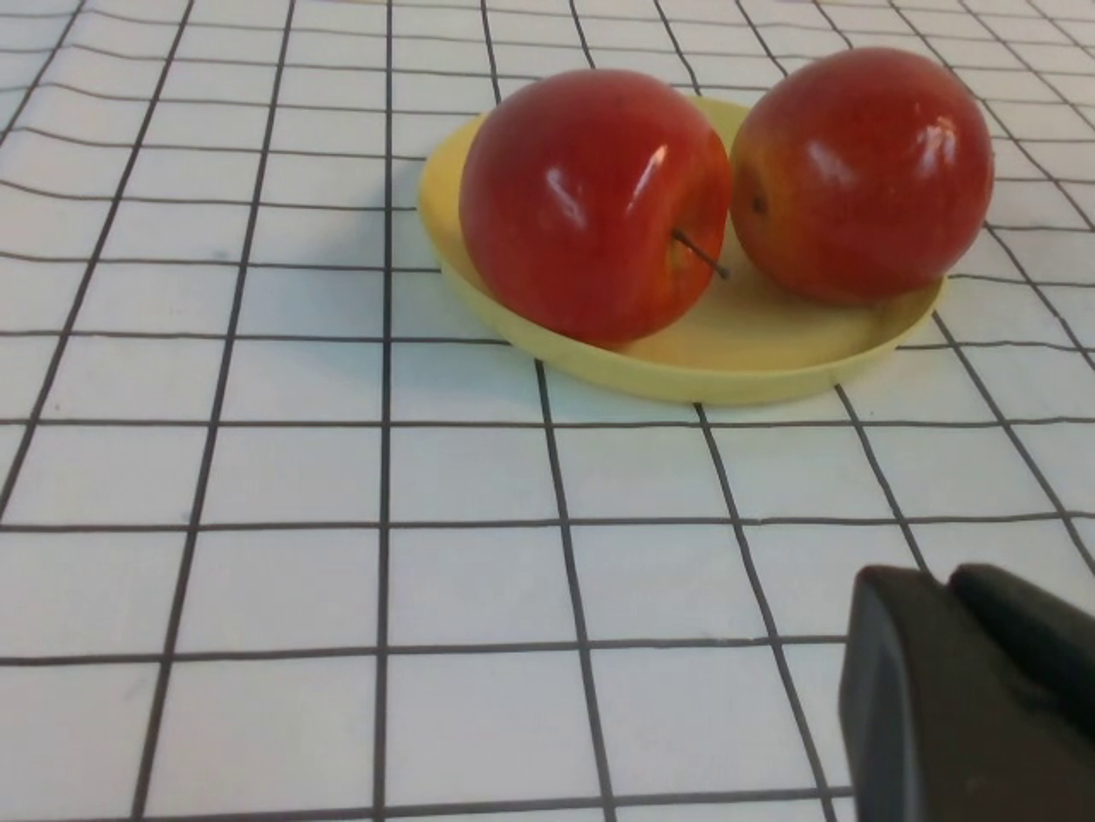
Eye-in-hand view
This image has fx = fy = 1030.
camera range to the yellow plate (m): 0.346
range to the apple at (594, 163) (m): 0.287
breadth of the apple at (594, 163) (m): 0.081
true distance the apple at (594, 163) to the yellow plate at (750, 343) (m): 0.093
